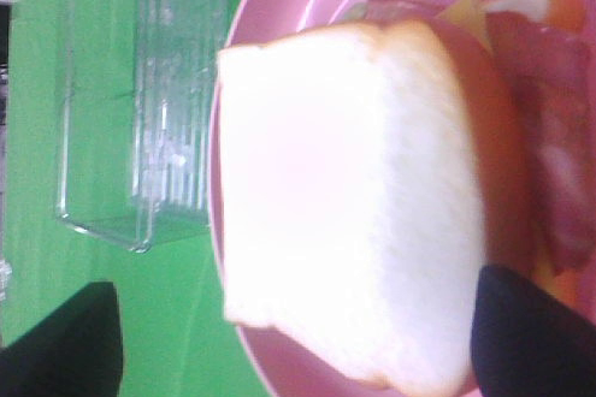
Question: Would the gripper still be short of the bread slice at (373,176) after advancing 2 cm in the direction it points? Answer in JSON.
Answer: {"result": true}

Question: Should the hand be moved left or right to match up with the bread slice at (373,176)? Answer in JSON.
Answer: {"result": "right"}

